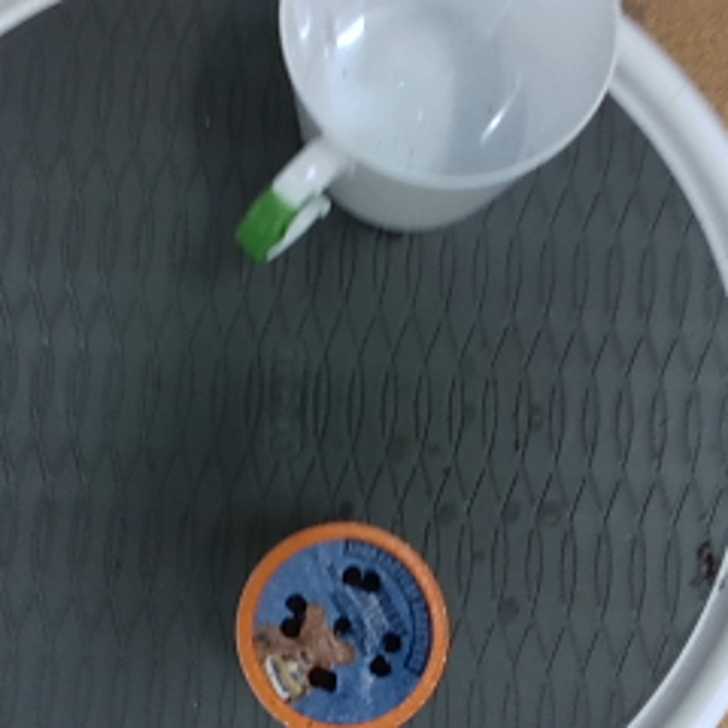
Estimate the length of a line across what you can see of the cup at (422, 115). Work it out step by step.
True size ≈ 6.4 cm
Opposite edges: (298, 115), (589, 115)
Size in the image = 589 - 298 = 291 px
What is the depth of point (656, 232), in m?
0.279
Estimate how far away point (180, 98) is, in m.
0.274
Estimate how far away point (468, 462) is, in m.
0.269
